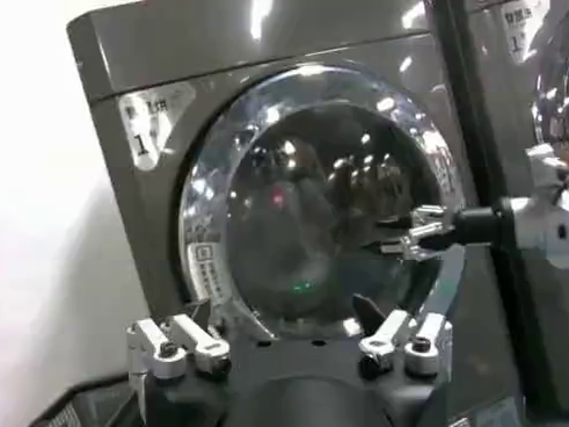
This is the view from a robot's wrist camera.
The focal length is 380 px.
- Depth order question: does the surface at x=34, y=376 come after the surface at x=385, y=137 going away from the camera? Yes or no?
- yes
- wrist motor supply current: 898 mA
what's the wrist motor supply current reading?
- The wrist motor supply current reads 898 mA.
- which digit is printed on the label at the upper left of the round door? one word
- 1
- what depth is the door seen at x=314, y=208 at
- approx. 72.3cm
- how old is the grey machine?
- can't tell from a photo
- Please report the distance between the lens and the surface at x=401, y=207.
- approx. 73.5cm
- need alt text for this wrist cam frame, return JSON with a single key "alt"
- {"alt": "Robot gripper in front of a dark grey machine with a round, shiny-rimmed door, with another gripper reaching in from the right"}
